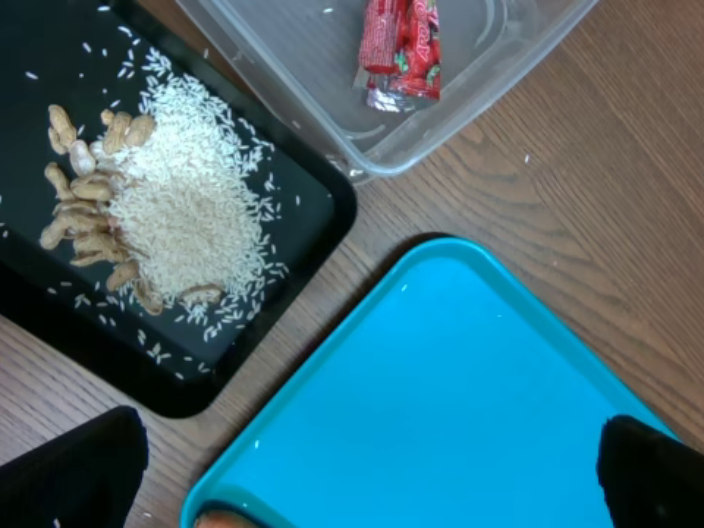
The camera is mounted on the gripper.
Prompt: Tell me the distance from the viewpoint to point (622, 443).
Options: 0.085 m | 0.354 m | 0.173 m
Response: 0.085 m

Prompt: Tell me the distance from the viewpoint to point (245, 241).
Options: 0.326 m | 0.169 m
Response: 0.326 m

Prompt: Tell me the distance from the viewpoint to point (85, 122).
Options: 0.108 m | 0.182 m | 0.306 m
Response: 0.306 m

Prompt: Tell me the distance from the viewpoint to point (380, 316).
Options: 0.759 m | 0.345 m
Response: 0.345 m

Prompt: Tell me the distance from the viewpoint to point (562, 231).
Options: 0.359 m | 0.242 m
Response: 0.359 m

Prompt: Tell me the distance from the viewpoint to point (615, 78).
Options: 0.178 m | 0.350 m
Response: 0.350 m

